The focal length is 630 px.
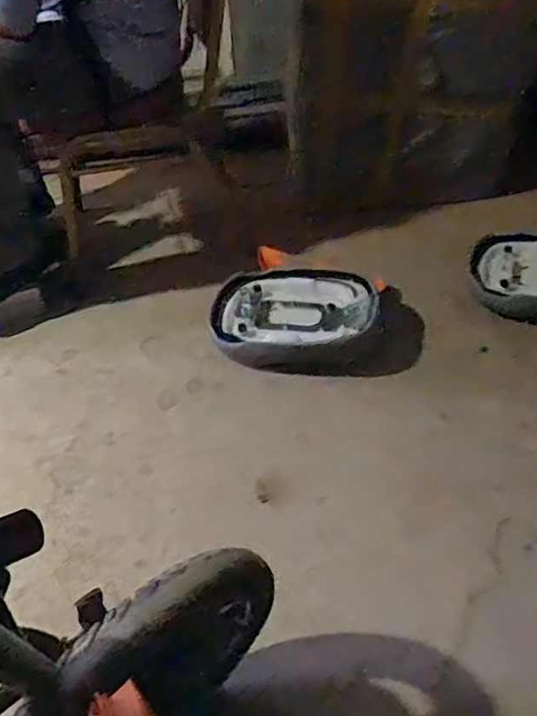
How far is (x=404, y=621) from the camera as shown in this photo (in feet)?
3.444

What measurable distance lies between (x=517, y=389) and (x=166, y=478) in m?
0.863

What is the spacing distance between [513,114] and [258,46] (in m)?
0.895

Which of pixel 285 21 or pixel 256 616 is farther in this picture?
pixel 285 21

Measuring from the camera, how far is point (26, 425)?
51.08 inches

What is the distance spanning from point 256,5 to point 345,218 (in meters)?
0.573

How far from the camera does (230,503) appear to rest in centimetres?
114.9

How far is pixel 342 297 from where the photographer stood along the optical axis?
1458 millimetres

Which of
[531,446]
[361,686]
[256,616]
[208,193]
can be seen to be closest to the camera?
[256,616]

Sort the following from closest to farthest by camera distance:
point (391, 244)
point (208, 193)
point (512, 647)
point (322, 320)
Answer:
point (512, 647)
point (322, 320)
point (391, 244)
point (208, 193)

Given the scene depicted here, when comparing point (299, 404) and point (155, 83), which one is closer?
point (299, 404)

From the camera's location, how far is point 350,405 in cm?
133.3

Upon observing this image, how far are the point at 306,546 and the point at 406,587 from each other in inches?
7.11

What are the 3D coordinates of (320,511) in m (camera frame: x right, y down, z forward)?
(0.093, 0.277, 1.131)

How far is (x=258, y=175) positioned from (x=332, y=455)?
97.0cm

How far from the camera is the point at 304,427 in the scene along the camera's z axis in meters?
1.219

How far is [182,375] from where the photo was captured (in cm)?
141.0

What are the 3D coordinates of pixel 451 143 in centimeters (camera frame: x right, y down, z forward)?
(35.5, -41.7, 123.6)

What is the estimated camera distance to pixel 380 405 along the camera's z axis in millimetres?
1298

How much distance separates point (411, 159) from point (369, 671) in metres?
1.029

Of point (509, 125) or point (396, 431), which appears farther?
point (396, 431)

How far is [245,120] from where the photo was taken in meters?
1.779

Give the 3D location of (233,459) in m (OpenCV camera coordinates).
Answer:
(-0.068, 0.195, 1.205)
